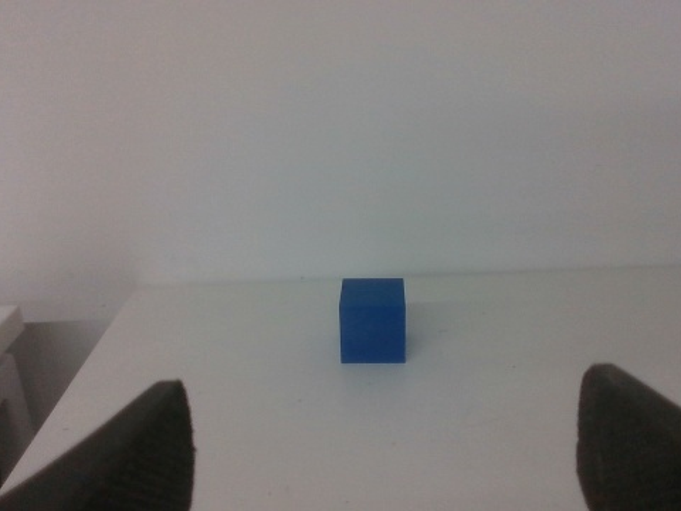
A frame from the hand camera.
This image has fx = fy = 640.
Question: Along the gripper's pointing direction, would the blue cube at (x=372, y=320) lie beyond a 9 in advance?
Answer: yes

